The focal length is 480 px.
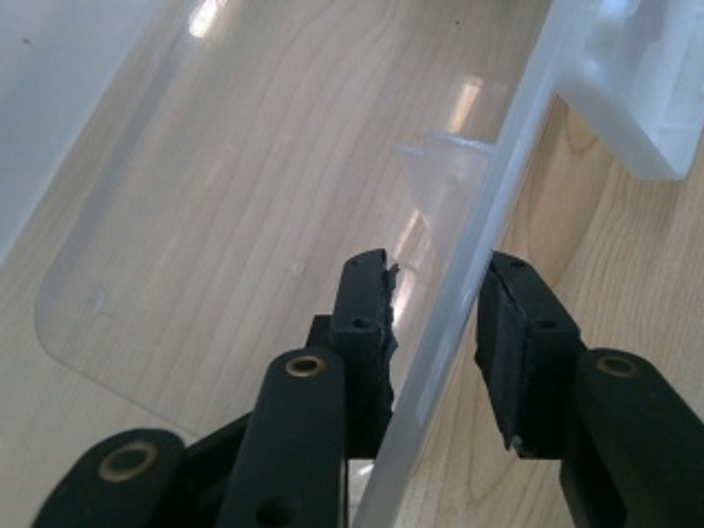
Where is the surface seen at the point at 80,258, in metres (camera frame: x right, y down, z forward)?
(-0.111, -0.002, 0.203)

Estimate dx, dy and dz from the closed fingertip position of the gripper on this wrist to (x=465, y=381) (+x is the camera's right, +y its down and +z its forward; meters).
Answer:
(0.019, 0.032, 0.042)

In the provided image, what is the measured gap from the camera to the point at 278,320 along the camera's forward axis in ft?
0.575

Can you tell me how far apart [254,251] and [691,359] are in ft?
0.501

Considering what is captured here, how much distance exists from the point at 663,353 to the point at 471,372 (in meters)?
0.060

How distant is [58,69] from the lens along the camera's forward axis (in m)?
0.227

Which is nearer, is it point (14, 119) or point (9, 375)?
point (9, 375)

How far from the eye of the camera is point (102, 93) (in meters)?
0.222

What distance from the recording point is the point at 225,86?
8.15 inches

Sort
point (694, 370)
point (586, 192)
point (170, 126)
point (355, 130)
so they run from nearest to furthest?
point (694, 370)
point (586, 192)
point (355, 130)
point (170, 126)

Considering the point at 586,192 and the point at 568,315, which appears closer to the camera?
the point at 568,315

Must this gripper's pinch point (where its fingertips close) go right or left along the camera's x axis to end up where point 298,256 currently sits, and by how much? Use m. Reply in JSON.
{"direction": "left", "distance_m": 0.038}

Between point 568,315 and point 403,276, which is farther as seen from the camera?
point 403,276

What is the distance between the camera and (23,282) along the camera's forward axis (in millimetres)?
207

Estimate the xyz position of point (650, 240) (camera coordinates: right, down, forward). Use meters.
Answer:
(0.099, -0.008, 0.151)

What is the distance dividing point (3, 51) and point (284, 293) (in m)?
0.186

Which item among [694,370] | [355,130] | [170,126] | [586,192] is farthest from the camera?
[170,126]

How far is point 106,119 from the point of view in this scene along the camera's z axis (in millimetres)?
217

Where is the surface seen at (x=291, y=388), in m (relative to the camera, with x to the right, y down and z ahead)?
(-0.008, 0.018, 0.068)

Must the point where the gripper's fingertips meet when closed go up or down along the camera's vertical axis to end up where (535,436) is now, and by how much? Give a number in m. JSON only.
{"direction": "down", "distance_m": 0.022}

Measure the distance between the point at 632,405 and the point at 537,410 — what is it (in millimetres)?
18

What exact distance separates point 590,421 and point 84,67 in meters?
0.251

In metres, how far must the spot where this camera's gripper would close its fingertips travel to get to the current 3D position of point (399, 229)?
0.064

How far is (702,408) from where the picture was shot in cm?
13.6

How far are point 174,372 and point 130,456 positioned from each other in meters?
0.128

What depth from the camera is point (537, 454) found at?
0.078 m

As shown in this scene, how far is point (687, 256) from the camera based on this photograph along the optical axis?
0.483 ft
